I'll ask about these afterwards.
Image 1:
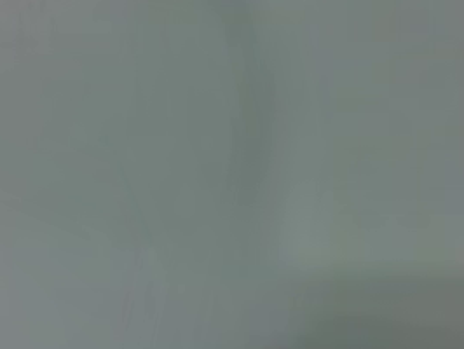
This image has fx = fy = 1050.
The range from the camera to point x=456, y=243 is thirty centimetres.
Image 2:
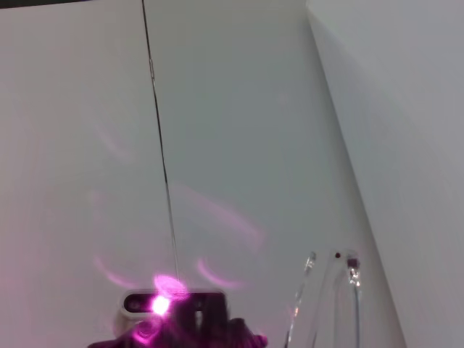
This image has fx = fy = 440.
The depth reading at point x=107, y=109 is eighty-four centimetres.
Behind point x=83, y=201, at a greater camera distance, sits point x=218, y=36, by fifteen centimetres.
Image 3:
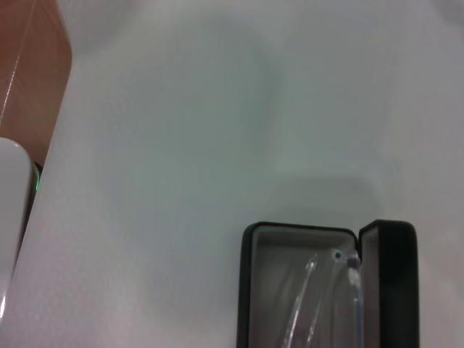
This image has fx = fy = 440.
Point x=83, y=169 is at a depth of twenty-four centimetres.
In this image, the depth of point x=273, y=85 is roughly twenty-eight centimetres.
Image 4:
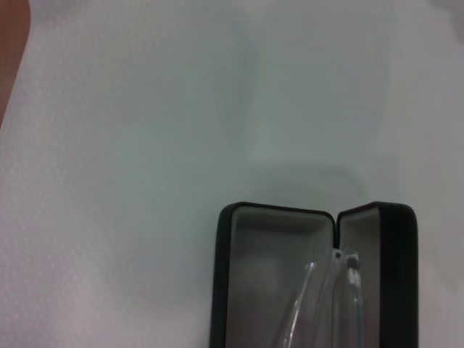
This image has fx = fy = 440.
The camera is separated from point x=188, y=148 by twenty-five centimetres.
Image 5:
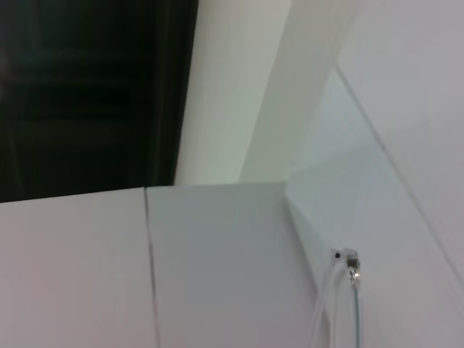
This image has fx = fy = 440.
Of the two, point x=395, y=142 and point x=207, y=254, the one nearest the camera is point x=395, y=142.
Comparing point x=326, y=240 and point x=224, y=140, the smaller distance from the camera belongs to point x=326, y=240.
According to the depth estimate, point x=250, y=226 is one hundred seven centimetres from the camera.
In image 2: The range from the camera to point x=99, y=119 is eighty-four centimetres.
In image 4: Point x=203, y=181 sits twenty-five centimetres from the camera.
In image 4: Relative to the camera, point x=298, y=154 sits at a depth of twenty-seven centimetres.
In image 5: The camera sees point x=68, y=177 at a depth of three hundred three centimetres.
